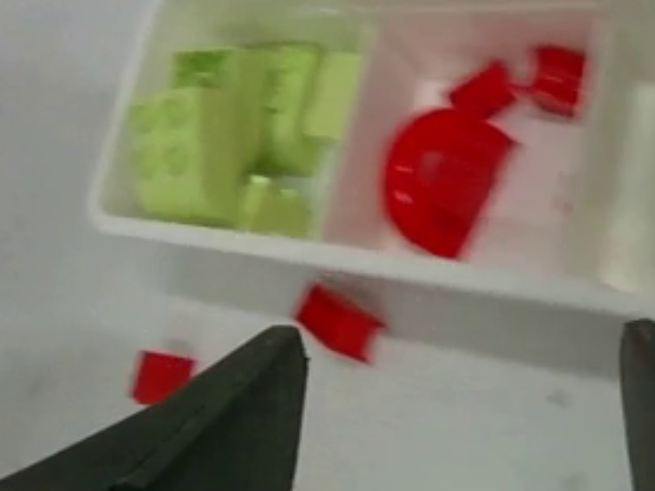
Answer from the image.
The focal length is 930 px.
How far from the camera would you say the point at [36, 10] is in cm?

51.1 cm

How much deeper does the point at [424, 335] sit in the image than the point at [578, 188] in cm?

6.6 cm

How far away does the point at [162, 38] sit from the point where this was shot in cm?

35.4 cm

How far back is the point at [473, 216] relative to the point at [249, 356], as seen by the camera in cm?

17.5 cm

